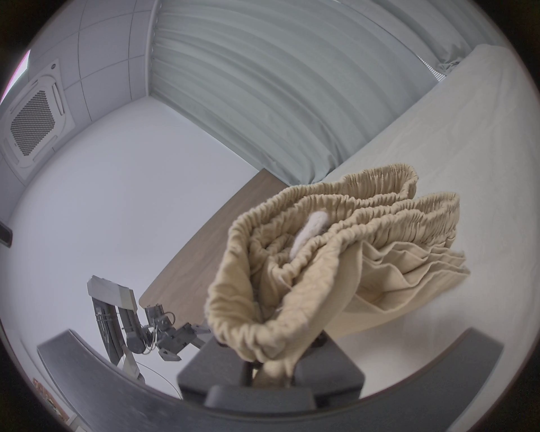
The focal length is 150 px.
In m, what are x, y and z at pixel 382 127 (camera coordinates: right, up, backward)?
(0.737, 0.579, -0.701)

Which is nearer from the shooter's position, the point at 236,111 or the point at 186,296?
the point at 186,296

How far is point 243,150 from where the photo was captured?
1.348 meters

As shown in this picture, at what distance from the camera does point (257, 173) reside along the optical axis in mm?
1376

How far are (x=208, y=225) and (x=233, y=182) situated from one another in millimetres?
481

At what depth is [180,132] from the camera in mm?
1278

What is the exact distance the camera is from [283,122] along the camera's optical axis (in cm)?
102.7

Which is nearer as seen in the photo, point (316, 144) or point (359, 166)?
point (359, 166)

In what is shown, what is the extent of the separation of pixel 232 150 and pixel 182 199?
0.730 meters

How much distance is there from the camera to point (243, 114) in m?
1.102

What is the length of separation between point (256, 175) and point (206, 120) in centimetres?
80.3

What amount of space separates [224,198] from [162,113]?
144.2 centimetres

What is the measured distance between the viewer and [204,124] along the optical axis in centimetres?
130.9

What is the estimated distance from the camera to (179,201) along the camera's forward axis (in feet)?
3.355

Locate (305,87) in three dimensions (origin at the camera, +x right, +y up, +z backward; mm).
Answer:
(245, 859, -758)

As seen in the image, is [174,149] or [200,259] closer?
[200,259]

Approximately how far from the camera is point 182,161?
1.171 meters

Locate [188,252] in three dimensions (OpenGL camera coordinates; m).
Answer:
(-0.532, -0.237, -0.873)

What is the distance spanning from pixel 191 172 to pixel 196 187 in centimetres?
16.6

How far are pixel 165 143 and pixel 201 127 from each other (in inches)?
16.46

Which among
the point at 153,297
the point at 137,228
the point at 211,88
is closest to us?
the point at 153,297

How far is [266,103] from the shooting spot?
0.967 m

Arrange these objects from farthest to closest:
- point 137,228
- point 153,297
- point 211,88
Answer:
point 211,88 > point 137,228 > point 153,297
